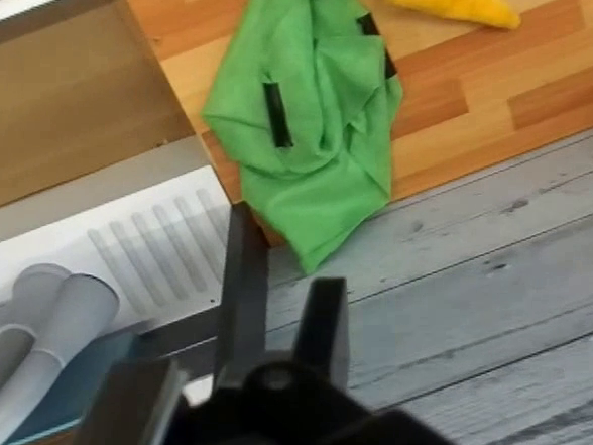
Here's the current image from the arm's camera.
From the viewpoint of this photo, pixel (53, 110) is 672 mm away.
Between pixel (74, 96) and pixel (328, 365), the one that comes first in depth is pixel (328, 365).
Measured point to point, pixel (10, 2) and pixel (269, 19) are 183 mm apart.
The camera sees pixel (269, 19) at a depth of 506 mm.
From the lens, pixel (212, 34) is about 533 mm away.
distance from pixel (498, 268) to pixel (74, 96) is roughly 399 mm
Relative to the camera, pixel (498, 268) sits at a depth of 455 mm.
